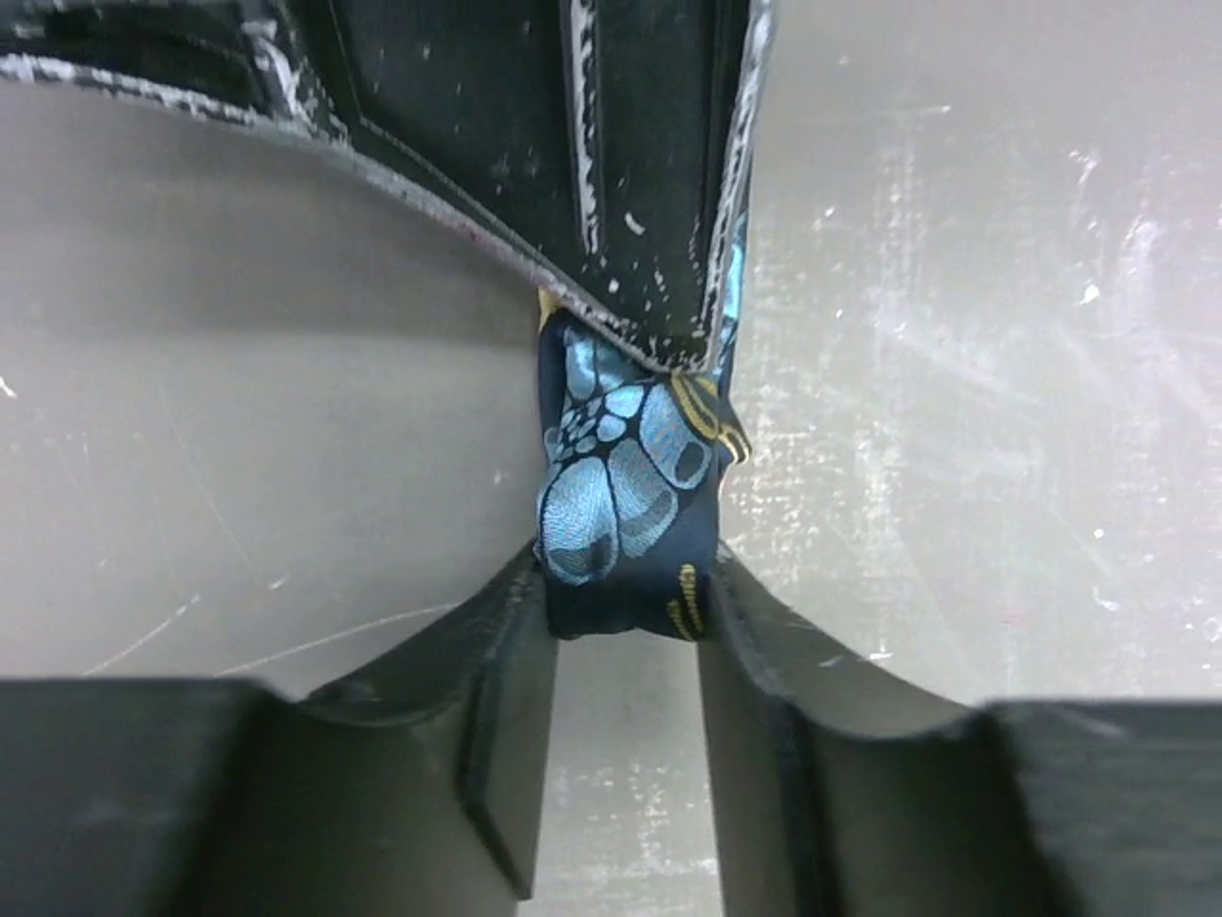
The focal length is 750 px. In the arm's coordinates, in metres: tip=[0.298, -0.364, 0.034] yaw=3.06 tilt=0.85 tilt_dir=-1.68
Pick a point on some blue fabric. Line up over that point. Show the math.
Blue fabric: at (642, 444)
Spot straight below the gripper: (625, 555)
Error right in the image ~ 0.003 m
Error up in the image ~ 0.022 m
Image right, in the arm's axes = (cos(yaw), sin(yaw)) = (cos(3.06), sin(3.06)) = (-0.997, 0.082)
Image up, in the arm's axes = (-sin(yaw), cos(yaw)) = (-0.082, -0.997)
Move = error right * image right + error up * image up = 0.003 * (-0.997, 0.082) + 0.022 * (-0.082, -0.997) = (-0.005, -0.022) m
New position = tip + move = (0.298, -0.364) + (-0.005, -0.022) = (0.293, -0.386) m
Length of the move = sqrt((-0.005)**2 + (-0.022)**2) = 0.023 m
Lined up to begin with (within 0.02 m)? 0.023 >= 0.02, so no
